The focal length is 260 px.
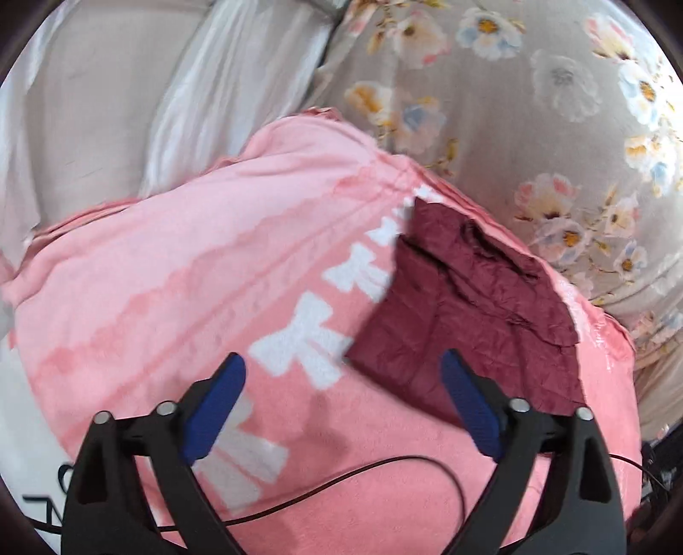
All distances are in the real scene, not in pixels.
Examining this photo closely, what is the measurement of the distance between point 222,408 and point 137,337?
20.2 cm

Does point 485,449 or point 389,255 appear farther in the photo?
point 389,255

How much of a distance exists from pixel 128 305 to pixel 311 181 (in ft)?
1.387

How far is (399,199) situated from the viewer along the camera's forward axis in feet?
2.029

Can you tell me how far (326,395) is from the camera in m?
0.238

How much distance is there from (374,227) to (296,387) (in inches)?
13.55

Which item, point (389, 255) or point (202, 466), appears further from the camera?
point (389, 255)

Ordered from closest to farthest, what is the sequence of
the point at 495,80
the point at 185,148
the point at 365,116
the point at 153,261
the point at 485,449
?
the point at 485,449 < the point at 153,261 < the point at 185,148 < the point at 495,80 < the point at 365,116

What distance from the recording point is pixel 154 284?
0.248 m

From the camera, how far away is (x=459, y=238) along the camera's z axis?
56.4 centimetres

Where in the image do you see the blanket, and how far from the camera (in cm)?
[179,265], 28.1 cm

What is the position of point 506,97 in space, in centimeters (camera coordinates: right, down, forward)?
(41.3, -44.7, 44.4)

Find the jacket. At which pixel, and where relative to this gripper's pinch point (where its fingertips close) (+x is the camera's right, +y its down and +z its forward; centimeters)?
(470,308), offset (21.2, 1.8, 26.3)

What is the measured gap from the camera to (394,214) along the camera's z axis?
0.565m

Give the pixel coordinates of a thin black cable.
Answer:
(342, 477)

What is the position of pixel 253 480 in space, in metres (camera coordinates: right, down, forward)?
(-0.071, 0.166, 0.155)

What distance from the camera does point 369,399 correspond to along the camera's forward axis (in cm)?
24.9

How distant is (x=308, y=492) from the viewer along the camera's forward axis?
0.162 meters

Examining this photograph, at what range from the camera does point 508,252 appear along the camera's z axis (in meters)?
0.555

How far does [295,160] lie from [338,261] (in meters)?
0.282
